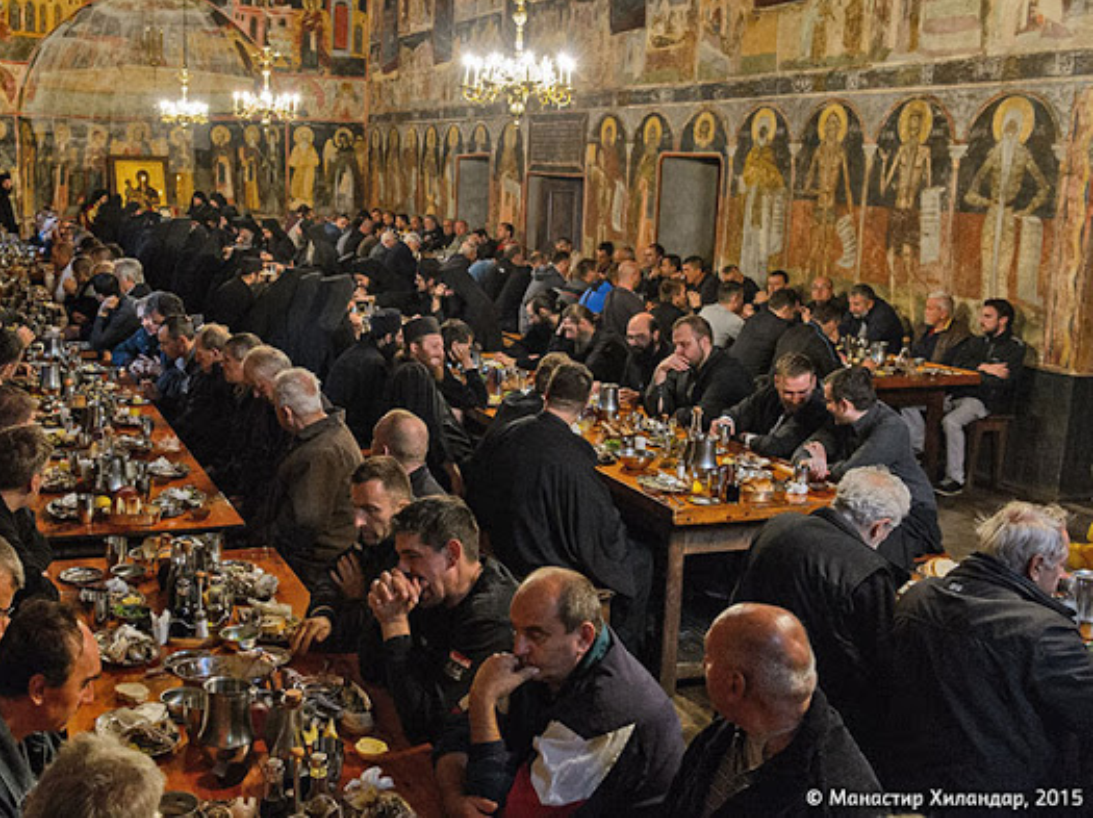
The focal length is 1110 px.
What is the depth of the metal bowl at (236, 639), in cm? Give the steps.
Edge pixels: (219, 636), (258, 636)
Actual size ≈ 15.1 cm
Size in the image = 258 - 219 = 39 px
Depth = focal length · actual size / size in the image = 1110 · 15.1 / 39 = 429.8 cm
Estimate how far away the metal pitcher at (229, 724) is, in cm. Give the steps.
Edge pixels: (230, 677), (224, 785)
Actual size ≈ 32.5 cm
Size in the image = √((230 - 224)² + (785 - 677)²) = 108 px
Depth = focal length · actual size / size in the image = 1110 · 32.5 / 108 = 334.0 cm
